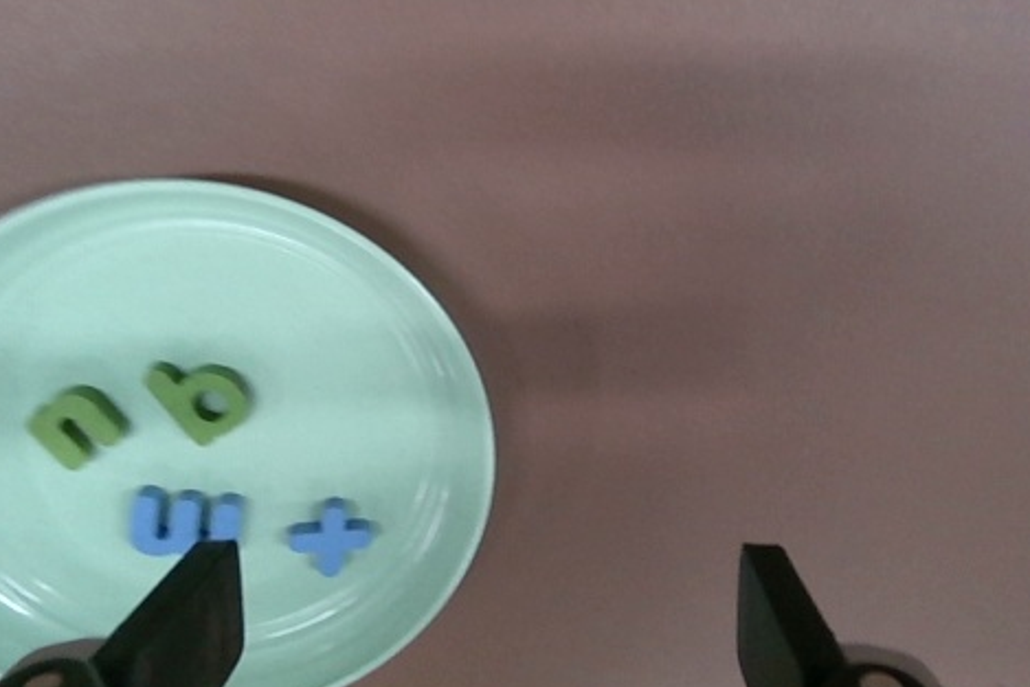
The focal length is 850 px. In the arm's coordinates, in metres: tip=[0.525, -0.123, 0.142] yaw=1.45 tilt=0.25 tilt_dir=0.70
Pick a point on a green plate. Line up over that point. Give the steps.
Green plate: at (1, 545)
Where the gripper would land: (439, 357)
Offset right in the image: about -0.154 m
Offset up in the image: about -0.061 m
Image right, in the arm's axes = (cos(yaw), sin(yaw)) = (cos(1.45), sin(1.45)) = (0.121, 0.993)
Image up, in the arm's axes = (-sin(yaw), cos(yaw)) = (-0.993, 0.121)
Move = offset right * image right + offset up * image up = -0.154 * (0.121, 0.993) + (-0.061) * (-0.993, 0.121) = (0.042, -0.160) m
Goal = tip + move = (0.525, -0.123) + (0.042, -0.160) = (0.567, -0.283) m
Length of the move = sqrt(0.042^2 + (-0.160)^2) = 0.165 m
Lined up already (within 0.02 m)? 0.165 >= 0.02, so no
